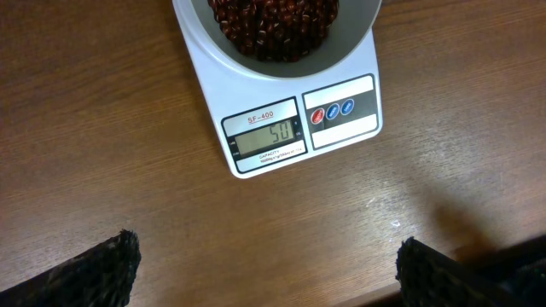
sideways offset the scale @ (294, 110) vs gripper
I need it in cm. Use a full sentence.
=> With respect to the gripper tips, the lateral displacement of the scale @ (294, 110) is 1.9 centimeters to the right.
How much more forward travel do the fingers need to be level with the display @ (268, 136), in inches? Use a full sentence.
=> To be level with the display @ (268, 136), the gripper must still advance 6.3 inches.
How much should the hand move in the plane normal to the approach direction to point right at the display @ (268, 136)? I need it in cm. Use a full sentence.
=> To line the gripper up with the display @ (268, 136) in its own frame, it should move 0.4 centimeters to the left and 2.4 centimeters down.
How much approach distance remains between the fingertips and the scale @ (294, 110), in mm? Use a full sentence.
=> The axial distance from the jaws to the scale @ (294, 110) is 167 millimeters.
